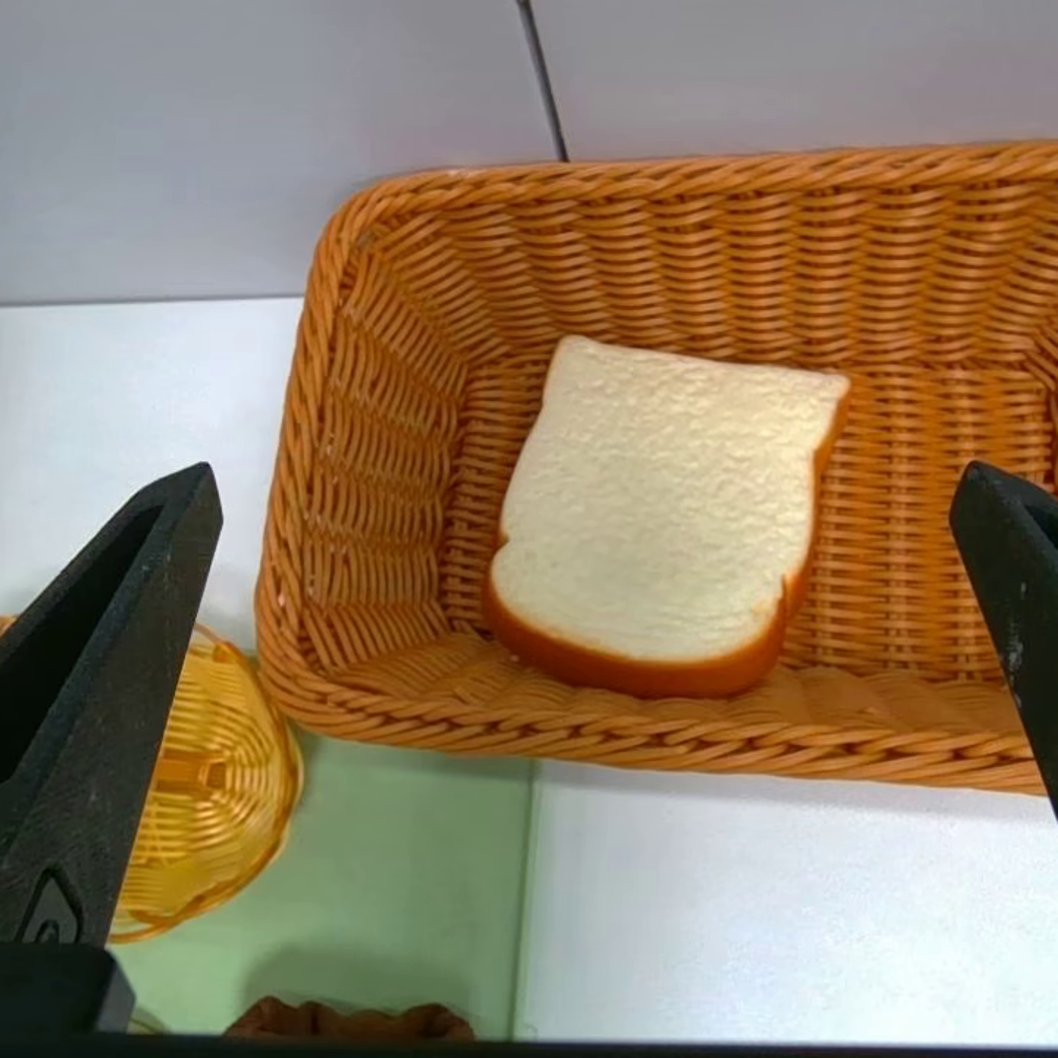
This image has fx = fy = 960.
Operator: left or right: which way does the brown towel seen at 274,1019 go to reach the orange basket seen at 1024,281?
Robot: Right
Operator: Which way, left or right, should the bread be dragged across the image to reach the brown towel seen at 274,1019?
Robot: Left
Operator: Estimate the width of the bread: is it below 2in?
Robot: No
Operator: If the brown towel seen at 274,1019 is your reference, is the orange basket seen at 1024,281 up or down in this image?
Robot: Up
